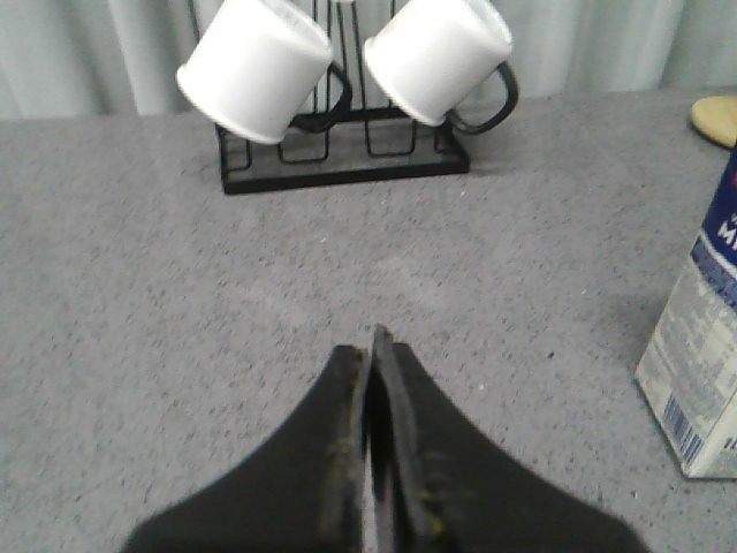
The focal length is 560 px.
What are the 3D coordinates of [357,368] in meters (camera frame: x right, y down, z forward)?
(-0.002, 0.022, 0.107)

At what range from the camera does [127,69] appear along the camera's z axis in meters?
0.589

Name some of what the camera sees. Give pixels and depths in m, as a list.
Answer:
- black rack (344, 163): 0.528 m

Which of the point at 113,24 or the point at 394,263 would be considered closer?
the point at 394,263

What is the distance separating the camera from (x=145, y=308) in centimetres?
37.7

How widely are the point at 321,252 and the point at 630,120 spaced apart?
0.395 metres

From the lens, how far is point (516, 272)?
0.411 metres

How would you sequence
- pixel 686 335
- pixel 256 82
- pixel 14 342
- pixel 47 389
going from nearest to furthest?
pixel 686 335, pixel 47 389, pixel 14 342, pixel 256 82

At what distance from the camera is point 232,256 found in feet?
1.379

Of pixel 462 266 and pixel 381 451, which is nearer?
pixel 381 451

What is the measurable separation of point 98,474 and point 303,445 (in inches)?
10.15

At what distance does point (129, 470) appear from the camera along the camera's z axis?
0.286m

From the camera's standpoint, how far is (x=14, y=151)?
1.784 feet

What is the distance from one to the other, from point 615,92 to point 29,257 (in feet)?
2.058

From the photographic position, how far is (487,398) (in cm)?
32.3

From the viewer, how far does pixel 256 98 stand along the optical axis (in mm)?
409

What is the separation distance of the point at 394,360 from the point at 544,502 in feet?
0.159

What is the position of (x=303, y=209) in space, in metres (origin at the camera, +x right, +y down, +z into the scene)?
(-0.055, -0.035, 0.472)
